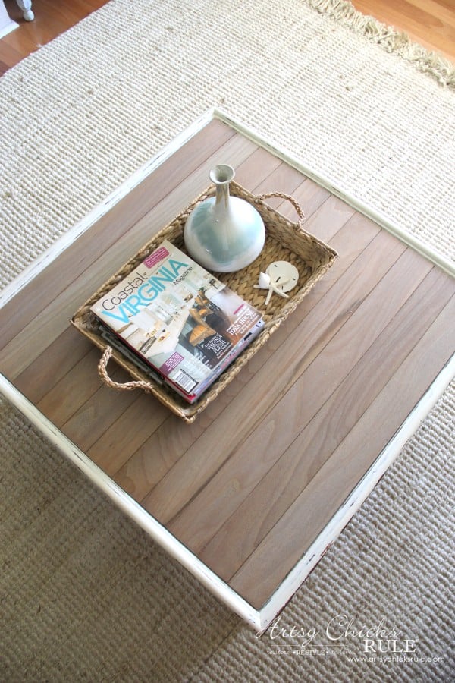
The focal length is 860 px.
The estimated depth of the tray rope handle at (118, 384) from the camera is one hundred fifty-seven centimetres.
The estimated depth of the woven seagrass tray at (239, 282) from the camera is one hundred seventy-five centimetres.
The estimated depth of the light blue glazed vase at (224, 228) from the camera is one hundred sixty-four centimetres.
From the lens, the magazine cover at (179, 319) is about one hundred sixty-five centimetres away.
The camera sees the vase neck at (222, 184) at a depth of one hundred fifty-seven centimetres.
Along the camera's viewing axis, the spot at pixel (296, 548) is one hundred fifty-five centimetres out.
